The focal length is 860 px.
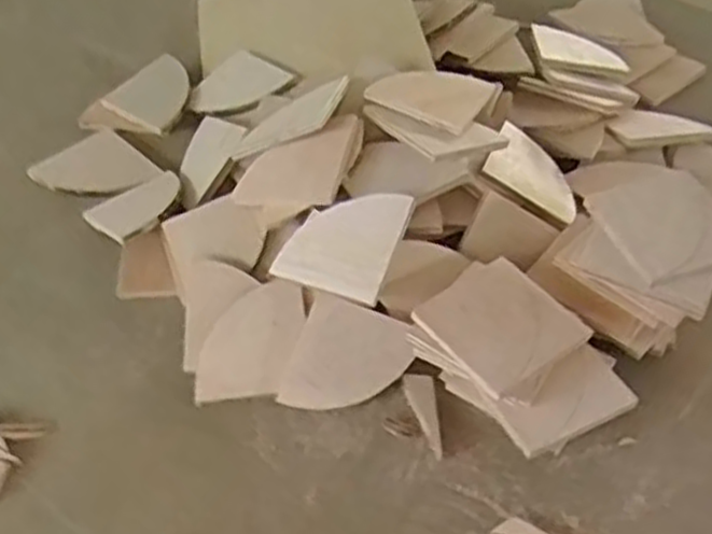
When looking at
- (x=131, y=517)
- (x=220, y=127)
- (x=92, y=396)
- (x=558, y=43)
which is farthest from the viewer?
(x=558, y=43)

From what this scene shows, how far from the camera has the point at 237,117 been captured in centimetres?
89.3

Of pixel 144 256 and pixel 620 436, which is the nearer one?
pixel 620 436

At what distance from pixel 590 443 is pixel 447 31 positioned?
0.51 m

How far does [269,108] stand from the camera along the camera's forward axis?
2.871 ft

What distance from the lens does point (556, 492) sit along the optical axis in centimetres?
65.6

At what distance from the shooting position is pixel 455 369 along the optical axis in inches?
26.44

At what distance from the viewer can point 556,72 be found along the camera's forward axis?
0.92 meters

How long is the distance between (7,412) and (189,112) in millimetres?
380

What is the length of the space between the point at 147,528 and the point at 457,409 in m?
0.25

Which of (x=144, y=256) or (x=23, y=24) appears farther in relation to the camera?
(x=23, y=24)

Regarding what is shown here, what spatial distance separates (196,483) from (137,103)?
17.63 inches

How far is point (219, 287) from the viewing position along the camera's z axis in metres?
0.74

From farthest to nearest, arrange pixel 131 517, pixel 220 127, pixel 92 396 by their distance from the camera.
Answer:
pixel 220 127, pixel 92 396, pixel 131 517

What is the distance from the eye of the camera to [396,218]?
702 mm

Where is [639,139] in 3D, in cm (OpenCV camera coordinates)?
(28.6, -12.9, 87.9)

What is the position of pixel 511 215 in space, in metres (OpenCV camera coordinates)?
(0.138, -0.045, 0.770)

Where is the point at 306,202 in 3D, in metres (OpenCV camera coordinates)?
(-0.043, -0.056, 0.752)

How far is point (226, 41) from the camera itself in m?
0.99

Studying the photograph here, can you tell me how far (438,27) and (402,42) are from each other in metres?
0.11

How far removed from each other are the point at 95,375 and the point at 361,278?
0.781 feet

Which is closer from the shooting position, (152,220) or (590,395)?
(590,395)

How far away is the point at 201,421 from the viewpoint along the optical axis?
68.9cm
